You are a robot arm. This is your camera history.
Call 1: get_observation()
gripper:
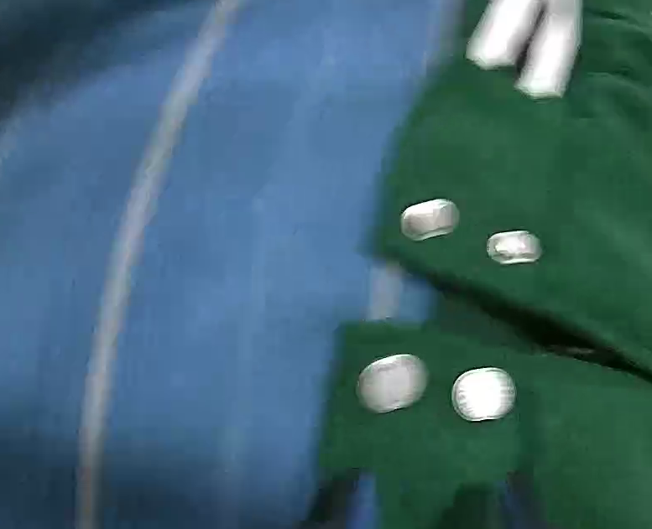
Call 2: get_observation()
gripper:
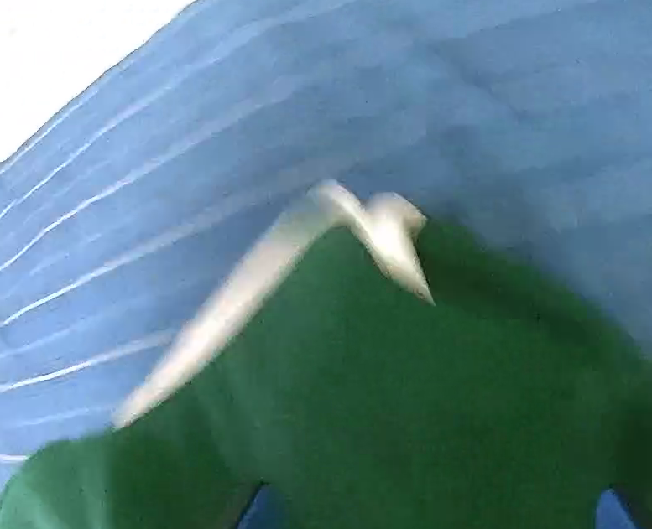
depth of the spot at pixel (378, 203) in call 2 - 30.6 cm
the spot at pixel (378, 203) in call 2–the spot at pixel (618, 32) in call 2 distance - 18.0 cm
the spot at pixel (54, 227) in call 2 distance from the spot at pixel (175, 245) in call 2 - 20.1 cm
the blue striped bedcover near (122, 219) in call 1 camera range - 13.0 cm
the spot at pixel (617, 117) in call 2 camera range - 24.9 cm
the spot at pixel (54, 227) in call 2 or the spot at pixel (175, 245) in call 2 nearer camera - the spot at pixel (175, 245) in call 2
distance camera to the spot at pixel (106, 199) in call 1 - 12.9 cm
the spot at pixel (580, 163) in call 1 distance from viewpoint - 17.7 cm
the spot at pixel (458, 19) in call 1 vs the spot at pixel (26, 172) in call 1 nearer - the spot at pixel (26, 172) in call 1
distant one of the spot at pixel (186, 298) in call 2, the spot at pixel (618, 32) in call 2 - the spot at pixel (186, 298) in call 2
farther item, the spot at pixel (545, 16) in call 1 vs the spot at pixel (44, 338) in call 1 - the spot at pixel (545, 16) in call 1
